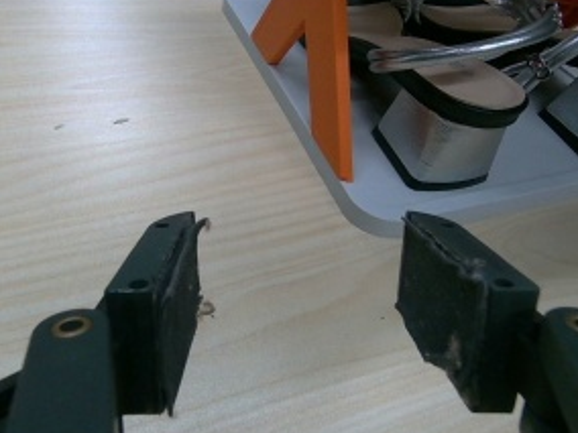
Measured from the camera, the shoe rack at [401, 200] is 22.6 cm away.
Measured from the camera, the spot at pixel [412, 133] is 22.6 cm away.
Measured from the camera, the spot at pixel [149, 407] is 7.3 cm away.
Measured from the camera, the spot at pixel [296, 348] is 17.5 cm away.
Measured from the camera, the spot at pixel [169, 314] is 7.5 cm away.
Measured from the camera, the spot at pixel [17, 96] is 24.2 cm away.
